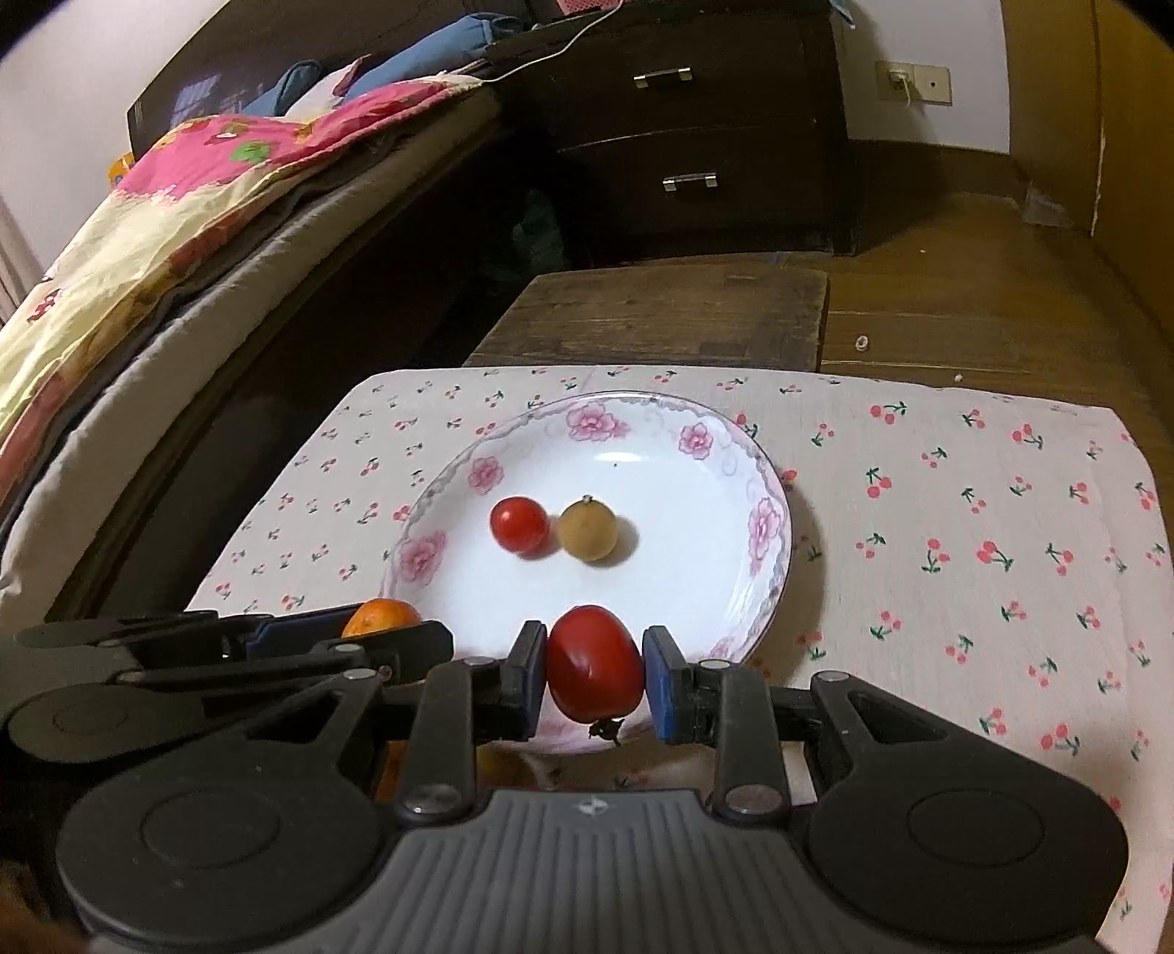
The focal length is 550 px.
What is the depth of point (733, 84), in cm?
64.4
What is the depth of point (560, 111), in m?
0.752
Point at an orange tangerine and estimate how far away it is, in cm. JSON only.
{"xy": [381, 613], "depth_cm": 18.1}
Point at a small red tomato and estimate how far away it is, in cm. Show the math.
Pixel: (519, 525)
Opposite edges: (489, 526), (552, 526)
Size in pixels = 552 - 489 = 63 px
True size ≈ 3.0 cm
Depth = focal length × true size / size in pixels = 550 × 3.0 / 63 = 26.2 cm
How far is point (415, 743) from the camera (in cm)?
6.9
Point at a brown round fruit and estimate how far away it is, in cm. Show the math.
Pixel: (588, 530)
Opposite edges: (565, 508), (612, 554)
Size in pixels = √((612 - 565)² + (554 - 508)²) = 66 px
True size ≈ 3.0 cm
Depth = focal length × true size / size in pixels = 550 × 3.0 / 66 = 25.0 cm
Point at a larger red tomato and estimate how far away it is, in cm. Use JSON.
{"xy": [593, 671], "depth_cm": 12.9}
